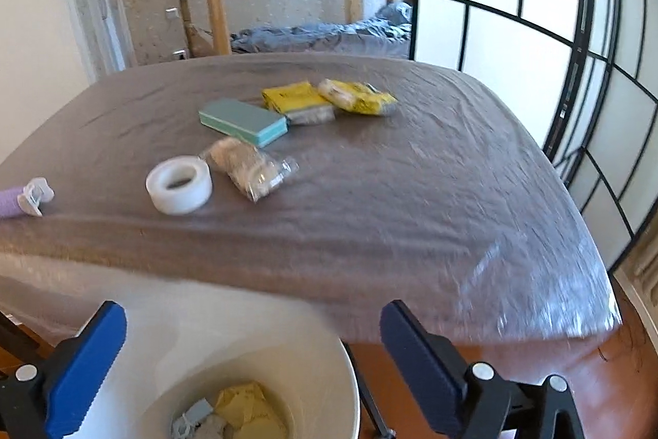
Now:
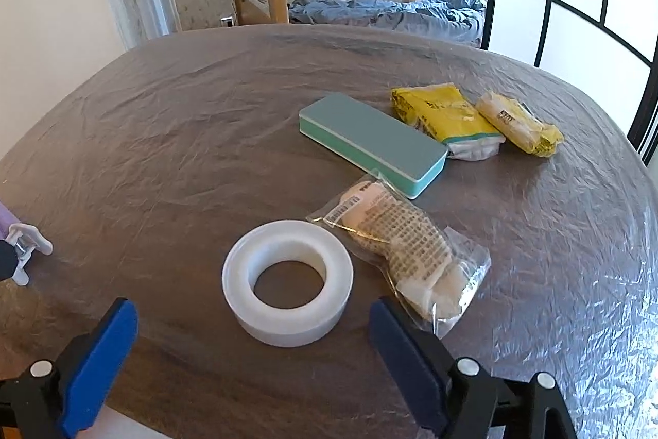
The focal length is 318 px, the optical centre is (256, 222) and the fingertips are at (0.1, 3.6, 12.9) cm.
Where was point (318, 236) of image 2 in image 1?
[194, 160]
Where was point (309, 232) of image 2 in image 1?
[190, 160]
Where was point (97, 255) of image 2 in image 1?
[81, 195]
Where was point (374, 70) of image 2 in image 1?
[260, 82]
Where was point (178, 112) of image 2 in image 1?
[129, 121]
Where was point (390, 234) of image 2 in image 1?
[231, 155]
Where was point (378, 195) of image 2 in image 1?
[231, 141]
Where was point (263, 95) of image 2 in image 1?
[184, 106]
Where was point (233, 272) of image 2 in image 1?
[152, 180]
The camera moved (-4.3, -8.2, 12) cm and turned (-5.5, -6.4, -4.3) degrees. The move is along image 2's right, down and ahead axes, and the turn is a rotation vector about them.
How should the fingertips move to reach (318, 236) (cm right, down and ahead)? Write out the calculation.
Match in image 1: (194, 160)
Lens distortion: small
Corrected for the turn = (194, 160) rotated by (5.5, 6.4, 4.3) degrees = (235, 126)
Disparity in y = 126 − 236 = -110 px
Pixels from centre = 126 − 222 = -96 px
Depth = (focal length × move down − pixels from centre × move ahead) ÷ disparity = (318 × (-8.2) − (-96) × 12) ÷ (-110) = (-2607.6 − (-1152)) ÷ (-110) = -1455.6 ÷ (-110) = 13.2 cm
Right of the camera = (x − centre x) × depth ÷ focal length = (318 − 256) × 13.2 ÷ 318 = 2.6 cm
Down from the camera = (y − centre y) × depth ÷ focal length = (236 − 222) × 13.2 ÷ 318 = 0.6 cm
Offset = (right, down, depth) − fingertips = (2.6, 0.6, 13.2) − (0.1, 3.6, 12.9) = (2.5, -3.0, 0.3) cm
Between the fingers? no
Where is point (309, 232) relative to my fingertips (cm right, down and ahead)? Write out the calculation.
Match in image 1: (190, 160)
Lens distortion: small
Corrected for the turn = (190, 160) rotated by (5.5, 6.4, 4.3) degrees = (231, 125)
Disparity in y = 125 − 232 = -107 px
Pixels from centre = 125 − 222 = -97 px
Depth = (focal length × move down − pixels from centre × move ahead) ÷ disparity = (318 × (-8.2) − (-97) × 12) ÷ (-107) = (-2607.6 − (-1164)) ÷ (-107) = -1443.6 ÷ (-107) = 13.5 cm
Right of the camera = (x − centre x) × depth ÷ focal length = (309 − 256) × 13.5 ÷ 318 = 2.2 cm
Down from the camera = (y − centre y) × depth ÷ focal length = (232 − 222) × 13.5 ÷ 318 = 0.4 cm
Offset = (right, down, depth) − fingertips = (2.2, 0.4, 13.5) − (0.1, 3.6, 12.9) = (2.1, -3.2, 0.6) cm
Between the fingers? no
